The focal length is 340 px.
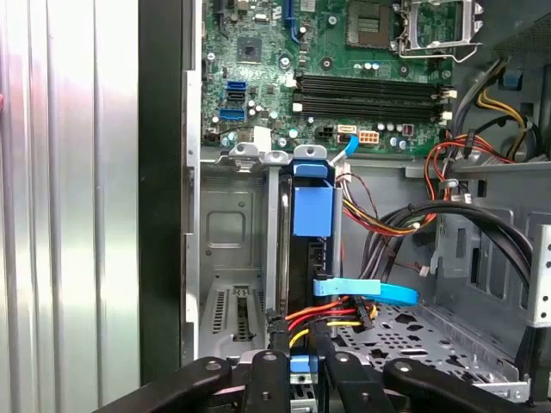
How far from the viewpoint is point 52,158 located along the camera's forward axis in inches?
12.63

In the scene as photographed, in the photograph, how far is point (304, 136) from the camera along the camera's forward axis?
1.062 ft

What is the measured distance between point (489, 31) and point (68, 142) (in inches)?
15.71

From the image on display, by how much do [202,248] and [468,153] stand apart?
0.26 metres

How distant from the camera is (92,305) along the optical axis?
1.104 ft

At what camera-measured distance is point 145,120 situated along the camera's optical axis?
155mm

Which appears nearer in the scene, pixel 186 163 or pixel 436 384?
pixel 436 384

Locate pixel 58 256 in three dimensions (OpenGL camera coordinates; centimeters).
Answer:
(-21.2, -4.5, -32.9)

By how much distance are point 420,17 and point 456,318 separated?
0.961 feet

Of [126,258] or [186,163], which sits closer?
[186,163]

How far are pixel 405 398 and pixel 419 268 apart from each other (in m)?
0.28

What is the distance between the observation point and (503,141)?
359mm

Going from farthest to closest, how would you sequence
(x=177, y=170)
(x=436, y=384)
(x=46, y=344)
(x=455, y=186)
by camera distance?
(x=46, y=344)
(x=455, y=186)
(x=177, y=170)
(x=436, y=384)

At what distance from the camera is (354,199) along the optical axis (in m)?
0.34

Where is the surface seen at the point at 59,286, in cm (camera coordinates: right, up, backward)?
(-21.2, -7.5, -33.1)

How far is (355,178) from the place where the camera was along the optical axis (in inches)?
13.61

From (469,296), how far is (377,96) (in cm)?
20.5

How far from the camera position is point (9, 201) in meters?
0.32

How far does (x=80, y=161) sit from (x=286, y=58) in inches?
8.59

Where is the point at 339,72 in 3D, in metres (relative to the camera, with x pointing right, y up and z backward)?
(0.061, 0.132, -0.324)

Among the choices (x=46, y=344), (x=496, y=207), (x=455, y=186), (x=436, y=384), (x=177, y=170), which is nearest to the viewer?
(x=436, y=384)

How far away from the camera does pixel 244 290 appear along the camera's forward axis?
33.0 centimetres

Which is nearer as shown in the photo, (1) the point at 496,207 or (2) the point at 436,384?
(2) the point at 436,384
